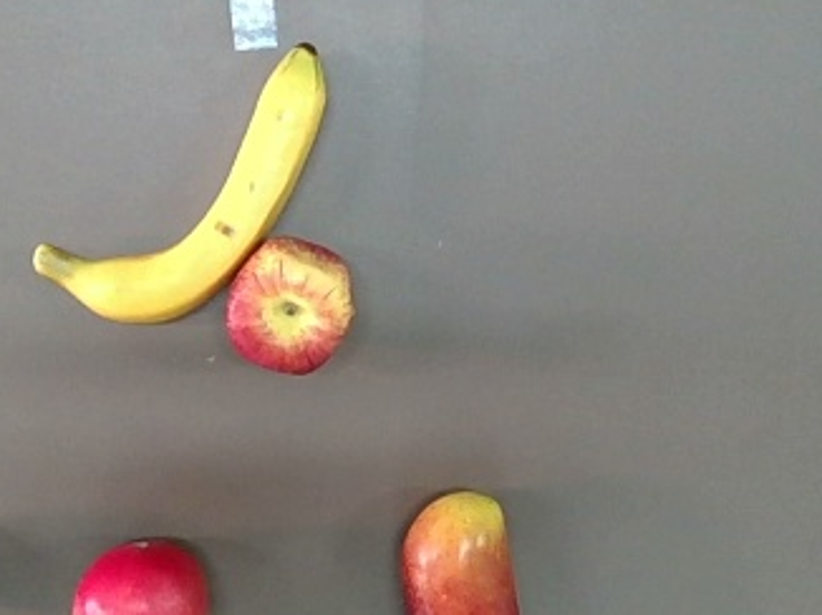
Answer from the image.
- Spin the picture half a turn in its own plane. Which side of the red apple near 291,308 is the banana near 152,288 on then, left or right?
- right
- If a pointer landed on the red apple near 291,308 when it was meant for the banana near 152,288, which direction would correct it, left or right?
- left
